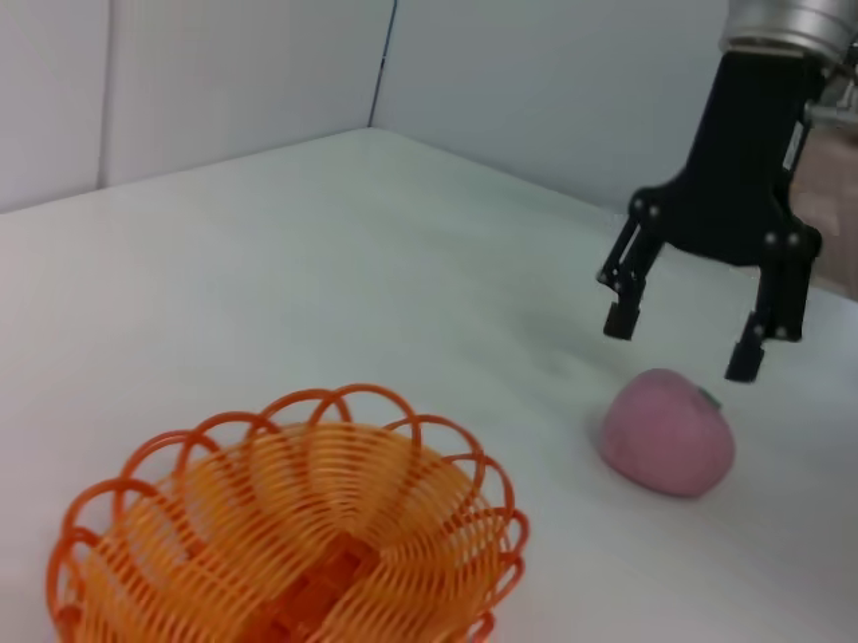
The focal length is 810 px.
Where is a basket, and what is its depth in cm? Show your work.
Location: (288, 541)
Endpoints: (66, 513), (523, 513)
Span in pixels = 523 − 66 = 457 px
Real span ≈ 15.6 cm
Distance from the camera = focal length × real span ÷ span in pixels = 810 × 15.6 ÷ 457 = 27.6 cm
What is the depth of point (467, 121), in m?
0.846
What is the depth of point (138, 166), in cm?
56.9
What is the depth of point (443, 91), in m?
0.842
